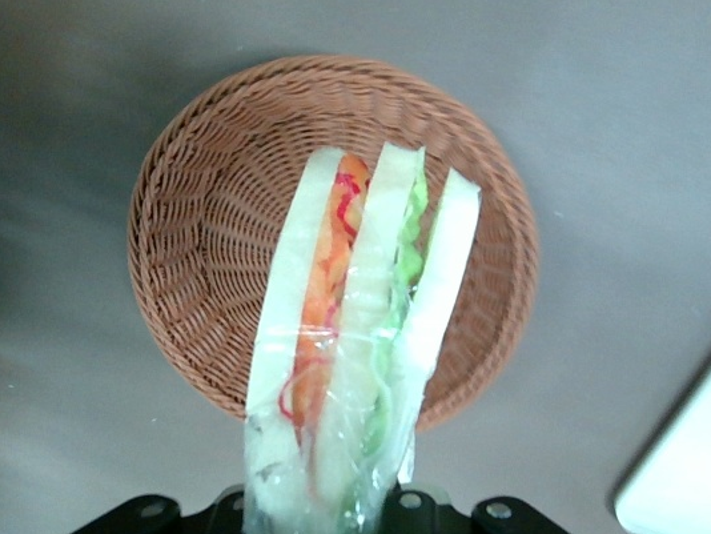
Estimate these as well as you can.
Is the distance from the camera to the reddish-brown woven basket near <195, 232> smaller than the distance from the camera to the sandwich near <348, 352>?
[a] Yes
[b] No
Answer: [b]
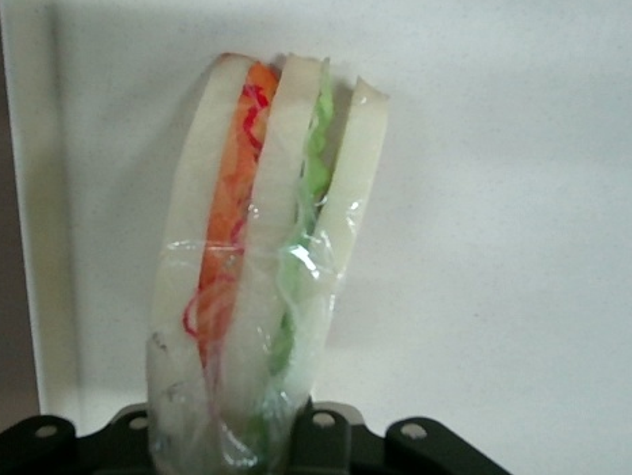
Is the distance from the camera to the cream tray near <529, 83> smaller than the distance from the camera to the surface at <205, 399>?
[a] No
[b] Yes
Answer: [a]
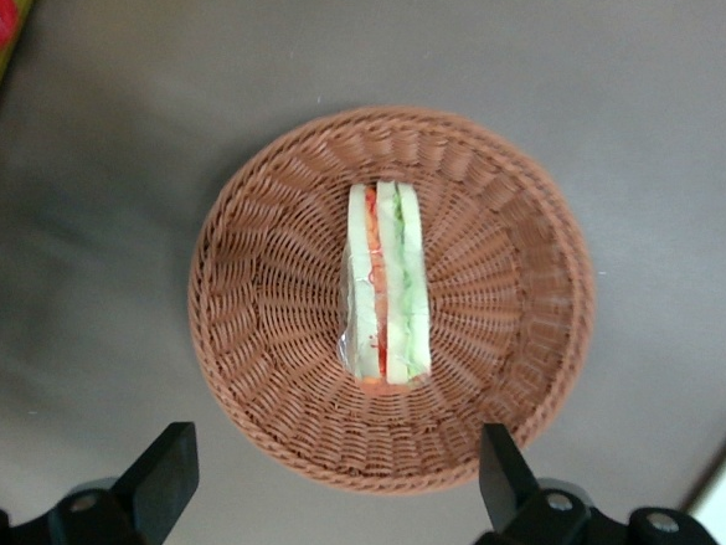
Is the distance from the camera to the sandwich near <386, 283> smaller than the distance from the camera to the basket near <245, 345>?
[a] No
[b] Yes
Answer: [b]
